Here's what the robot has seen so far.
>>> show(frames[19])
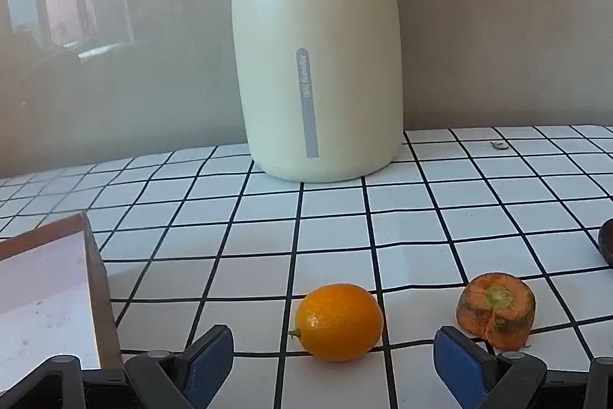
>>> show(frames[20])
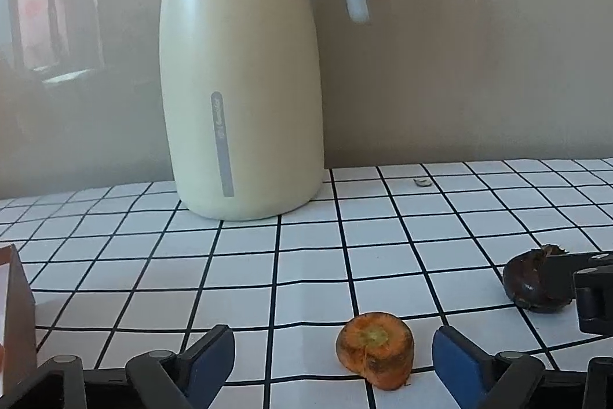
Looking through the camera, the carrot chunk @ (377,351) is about 7.2 in away.
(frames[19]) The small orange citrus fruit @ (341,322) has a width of 1.5 in.
